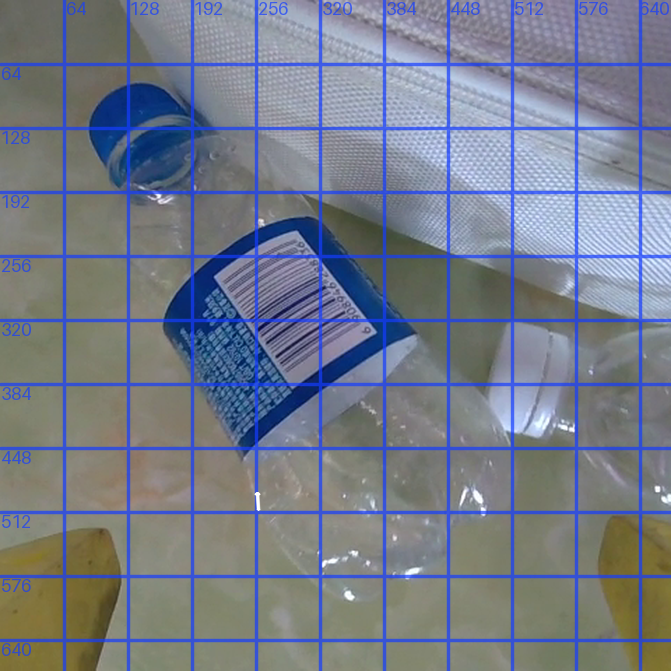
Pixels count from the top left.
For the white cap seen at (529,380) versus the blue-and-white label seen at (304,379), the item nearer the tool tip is the blue-and-white label.
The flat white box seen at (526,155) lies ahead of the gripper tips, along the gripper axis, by 51 millimetres.
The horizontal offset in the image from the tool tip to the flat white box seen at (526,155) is 36 millimetres right.
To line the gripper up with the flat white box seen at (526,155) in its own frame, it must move 59 millimetres up.
